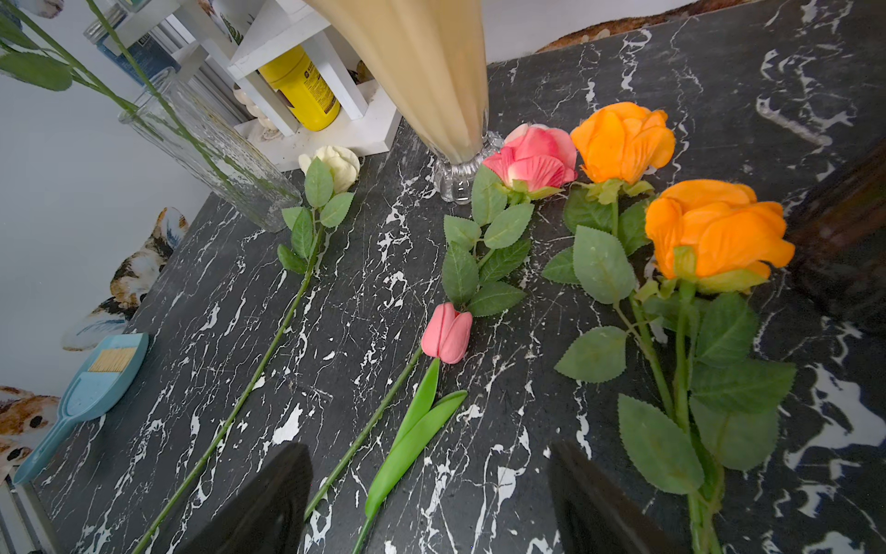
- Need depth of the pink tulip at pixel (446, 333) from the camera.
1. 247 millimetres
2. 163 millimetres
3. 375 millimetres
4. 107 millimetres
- 1.
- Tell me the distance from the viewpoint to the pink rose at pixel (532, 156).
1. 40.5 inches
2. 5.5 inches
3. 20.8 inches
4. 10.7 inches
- 4.
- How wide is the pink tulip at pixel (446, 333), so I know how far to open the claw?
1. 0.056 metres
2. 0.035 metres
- 2.
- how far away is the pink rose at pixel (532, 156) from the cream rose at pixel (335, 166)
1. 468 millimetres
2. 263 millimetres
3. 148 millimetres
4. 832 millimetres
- 2.
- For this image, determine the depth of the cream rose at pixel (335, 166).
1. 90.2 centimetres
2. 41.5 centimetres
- 2.
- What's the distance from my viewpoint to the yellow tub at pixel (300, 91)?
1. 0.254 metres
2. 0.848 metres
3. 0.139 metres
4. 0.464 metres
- 4.
